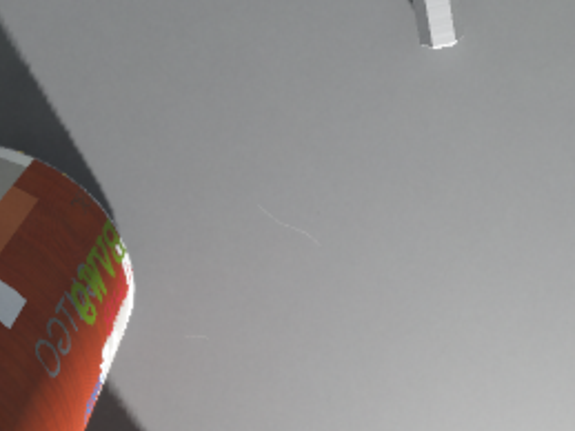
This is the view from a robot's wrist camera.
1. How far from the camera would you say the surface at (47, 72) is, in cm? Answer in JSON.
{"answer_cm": 19.5}
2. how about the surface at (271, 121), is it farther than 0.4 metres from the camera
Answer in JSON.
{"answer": false}
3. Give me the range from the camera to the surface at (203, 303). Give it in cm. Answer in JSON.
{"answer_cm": 22.3}
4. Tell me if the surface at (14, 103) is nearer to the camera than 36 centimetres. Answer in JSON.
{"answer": true}
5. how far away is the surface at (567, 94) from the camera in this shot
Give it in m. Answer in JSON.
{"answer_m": 0.189}
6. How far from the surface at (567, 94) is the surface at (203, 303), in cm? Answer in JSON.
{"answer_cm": 10.8}
